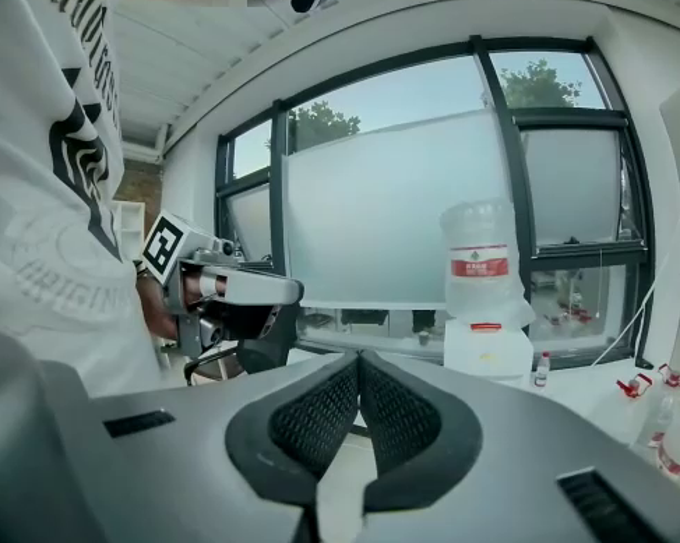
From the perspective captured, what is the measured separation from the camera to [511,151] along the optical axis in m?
0.828

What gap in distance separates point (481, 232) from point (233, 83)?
226.1 cm

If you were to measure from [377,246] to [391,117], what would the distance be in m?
0.915

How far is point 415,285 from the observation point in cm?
130.4

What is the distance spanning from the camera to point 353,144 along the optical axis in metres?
1.355

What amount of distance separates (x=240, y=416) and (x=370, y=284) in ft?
4.671

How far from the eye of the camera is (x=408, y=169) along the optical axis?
47.25 inches

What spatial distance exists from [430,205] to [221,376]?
169.8cm

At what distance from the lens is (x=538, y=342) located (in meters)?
1.079

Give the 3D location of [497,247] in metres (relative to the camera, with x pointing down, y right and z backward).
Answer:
(-0.067, 0.502, -0.564)

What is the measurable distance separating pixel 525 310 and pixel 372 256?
0.976 m

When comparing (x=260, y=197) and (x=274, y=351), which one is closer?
(x=274, y=351)

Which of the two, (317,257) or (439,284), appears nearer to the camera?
(439,284)

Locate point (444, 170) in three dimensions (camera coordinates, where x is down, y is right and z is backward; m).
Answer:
(-0.606, 0.633, -1.096)

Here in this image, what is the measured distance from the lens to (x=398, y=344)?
1497 millimetres

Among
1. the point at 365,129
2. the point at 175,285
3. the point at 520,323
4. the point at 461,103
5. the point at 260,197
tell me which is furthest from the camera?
the point at 260,197

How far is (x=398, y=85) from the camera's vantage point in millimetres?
1137

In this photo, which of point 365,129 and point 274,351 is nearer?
point 274,351

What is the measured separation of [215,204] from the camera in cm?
209.0

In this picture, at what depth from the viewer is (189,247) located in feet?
0.699

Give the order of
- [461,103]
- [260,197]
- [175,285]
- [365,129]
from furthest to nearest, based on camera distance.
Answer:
[260,197], [365,129], [461,103], [175,285]

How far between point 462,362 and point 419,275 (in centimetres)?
72.7

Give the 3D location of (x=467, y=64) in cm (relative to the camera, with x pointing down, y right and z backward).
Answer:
(-139.8, 84.4, -88.2)
